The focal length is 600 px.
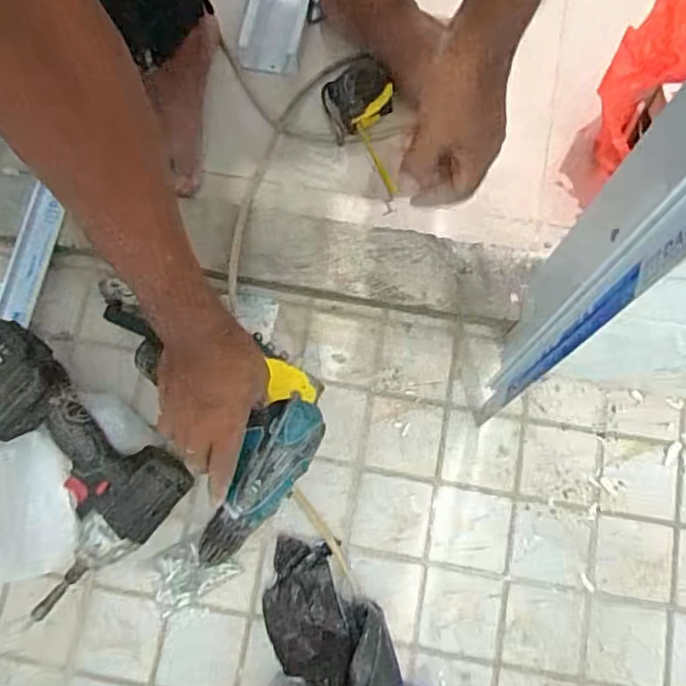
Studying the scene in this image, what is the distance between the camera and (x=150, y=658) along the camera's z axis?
1.863 feet

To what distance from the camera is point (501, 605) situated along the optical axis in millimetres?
595

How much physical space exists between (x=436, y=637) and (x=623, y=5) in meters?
0.84

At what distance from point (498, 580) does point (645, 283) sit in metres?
0.39

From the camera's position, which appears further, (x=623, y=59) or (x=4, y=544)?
(x=623, y=59)

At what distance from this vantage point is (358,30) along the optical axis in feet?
2.52

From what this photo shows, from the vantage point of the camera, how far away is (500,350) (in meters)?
0.68

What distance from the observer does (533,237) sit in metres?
0.73

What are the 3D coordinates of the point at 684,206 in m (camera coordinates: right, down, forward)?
(0.160, -0.063, 0.296)

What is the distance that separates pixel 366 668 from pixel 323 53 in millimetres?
756

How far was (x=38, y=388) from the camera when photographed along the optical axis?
0.57m

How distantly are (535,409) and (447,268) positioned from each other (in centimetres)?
18.0

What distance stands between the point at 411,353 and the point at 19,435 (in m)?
0.41

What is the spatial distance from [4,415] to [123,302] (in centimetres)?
17.0

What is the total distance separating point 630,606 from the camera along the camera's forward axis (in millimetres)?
598

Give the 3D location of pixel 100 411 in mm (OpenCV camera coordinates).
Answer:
(-253, 73, 614)

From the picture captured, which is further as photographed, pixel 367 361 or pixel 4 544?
pixel 367 361

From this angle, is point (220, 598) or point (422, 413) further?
point (422, 413)

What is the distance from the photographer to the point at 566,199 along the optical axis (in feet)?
2.45

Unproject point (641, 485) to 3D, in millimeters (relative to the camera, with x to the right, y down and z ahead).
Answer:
(314, 152, 635)

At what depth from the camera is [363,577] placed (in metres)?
0.59
